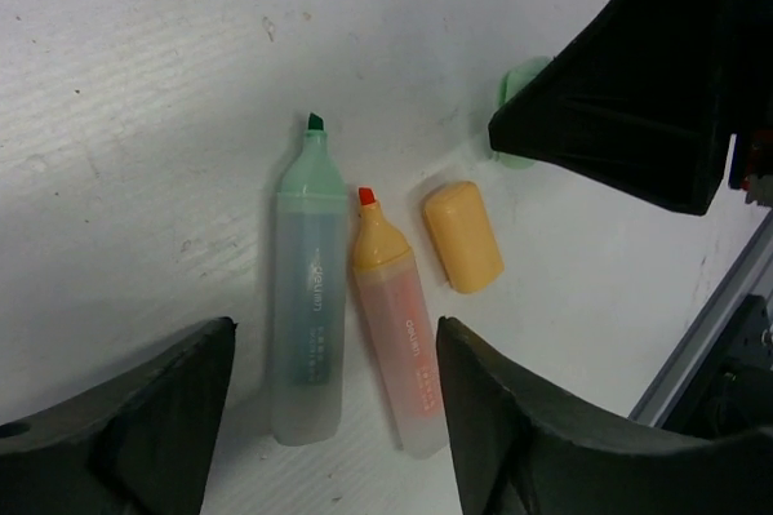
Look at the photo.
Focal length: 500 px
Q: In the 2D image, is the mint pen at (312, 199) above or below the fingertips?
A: Above.
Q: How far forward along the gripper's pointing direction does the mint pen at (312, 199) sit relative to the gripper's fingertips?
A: 33 mm.
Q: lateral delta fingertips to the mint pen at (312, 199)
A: Left: 9 mm.
